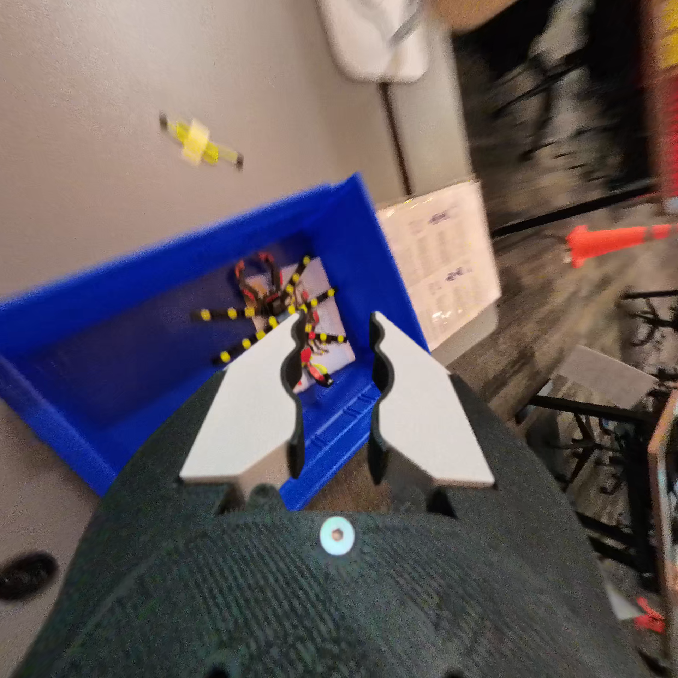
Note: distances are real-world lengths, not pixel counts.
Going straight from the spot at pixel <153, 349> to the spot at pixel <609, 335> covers 4.145 m.
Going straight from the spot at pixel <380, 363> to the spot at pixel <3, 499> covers 0.301 m.
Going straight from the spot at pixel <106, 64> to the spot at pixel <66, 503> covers 0.357 m.
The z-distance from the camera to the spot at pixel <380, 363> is 0.104 m.
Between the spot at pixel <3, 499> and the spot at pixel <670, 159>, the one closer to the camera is the spot at pixel <3, 499>.
